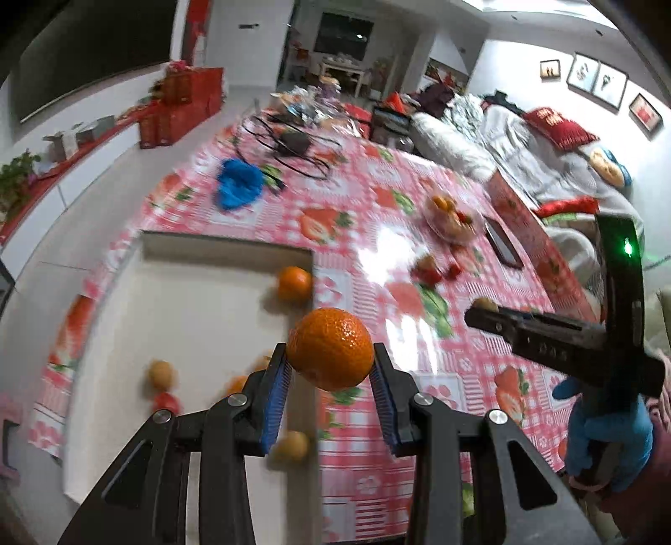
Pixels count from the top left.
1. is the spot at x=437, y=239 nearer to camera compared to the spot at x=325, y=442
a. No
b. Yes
a.
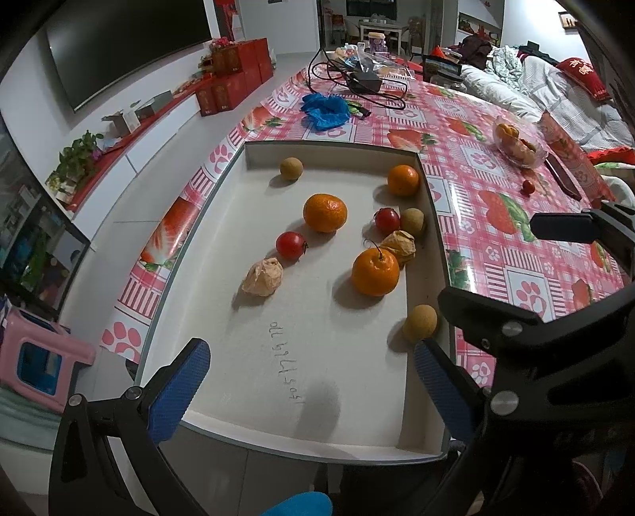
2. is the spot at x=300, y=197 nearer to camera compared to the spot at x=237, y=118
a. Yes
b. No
a.
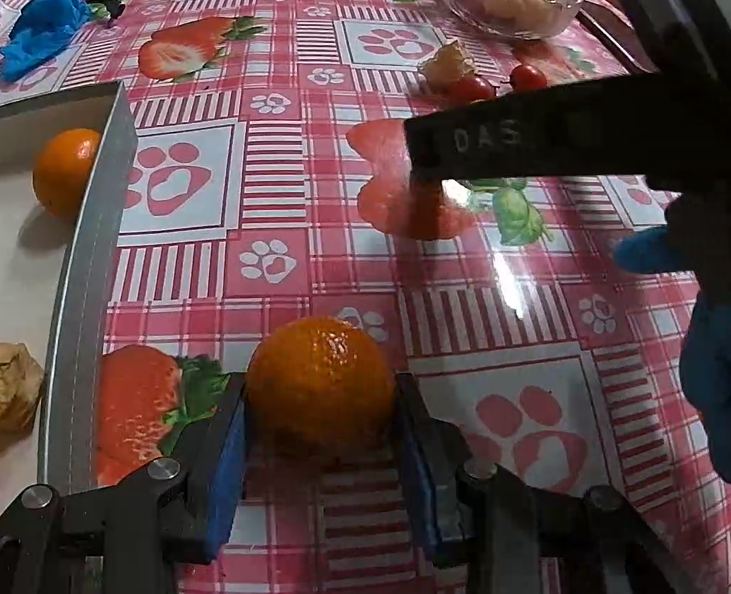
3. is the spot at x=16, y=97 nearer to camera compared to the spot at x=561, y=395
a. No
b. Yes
a.
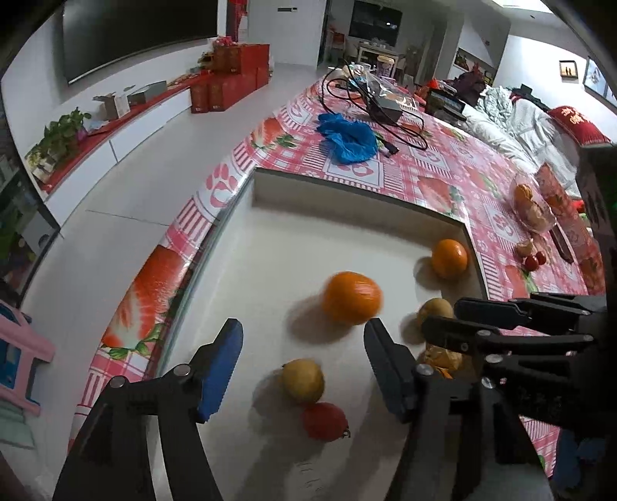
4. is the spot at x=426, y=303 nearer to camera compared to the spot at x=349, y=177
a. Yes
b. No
a.
